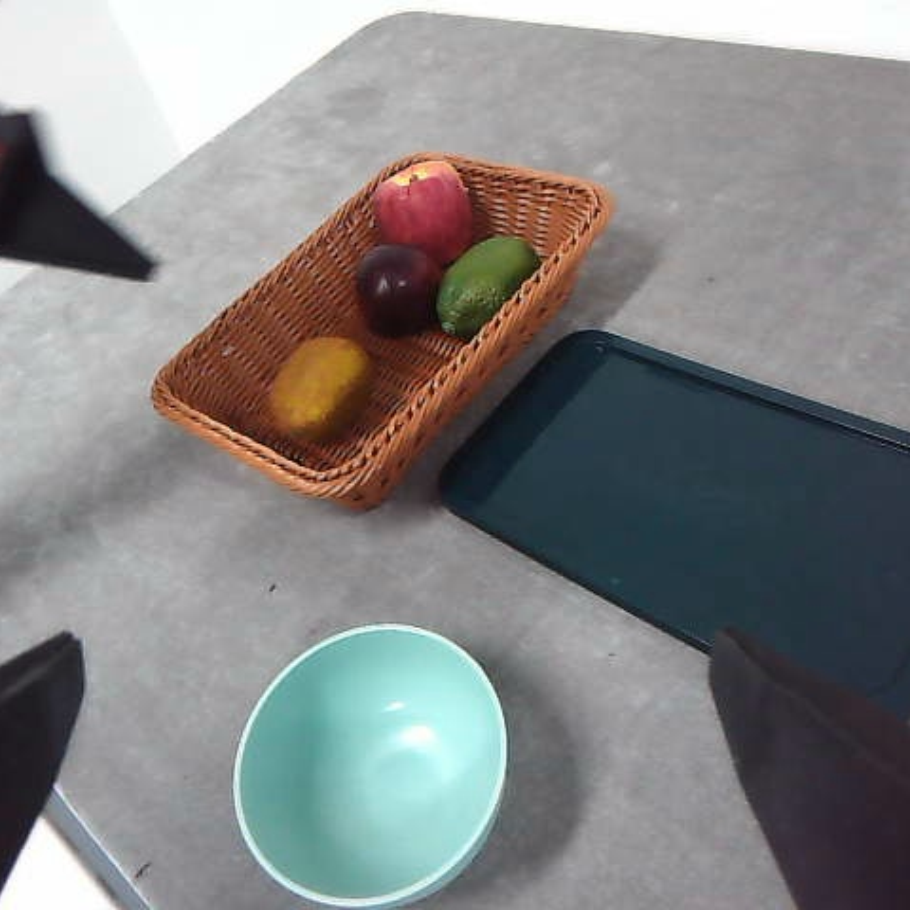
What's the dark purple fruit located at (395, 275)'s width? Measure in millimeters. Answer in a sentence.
The breadth of the dark purple fruit located at (395, 275) is about 52 mm.
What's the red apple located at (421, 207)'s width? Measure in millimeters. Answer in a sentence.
The breadth of the red apple located at (421, 207) is about 66 mm.
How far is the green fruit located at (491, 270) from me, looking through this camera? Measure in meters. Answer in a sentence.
In this image, the depth of the green fruit located at (491, 270) is roughly 0.545 m.
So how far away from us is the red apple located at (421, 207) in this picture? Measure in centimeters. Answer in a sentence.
The red apple located at (421, 207) appears at a camera distance of 59.2 cm.
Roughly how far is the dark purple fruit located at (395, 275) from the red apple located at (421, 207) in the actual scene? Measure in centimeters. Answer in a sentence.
The estimated distance from the red apple located at (421, 207) to the dark purple fruit located at (395, 275) is 6.4 cm.
